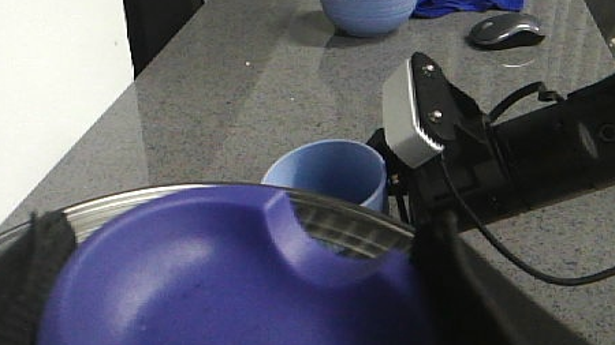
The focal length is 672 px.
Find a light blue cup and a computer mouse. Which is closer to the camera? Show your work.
Light blue cup: pixel (321, 175), depth ≈ 48.4 cm
Computer mouse: pixel (504, 27), depth ≈ 87.6 cm
Comparison: 48.4 < 87.6
Answer: light blue cup
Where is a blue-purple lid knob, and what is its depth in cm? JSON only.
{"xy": [220, 307], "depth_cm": 9.2}
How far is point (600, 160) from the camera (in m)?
0.386
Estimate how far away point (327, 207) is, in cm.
27.5
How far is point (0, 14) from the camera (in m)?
0.577
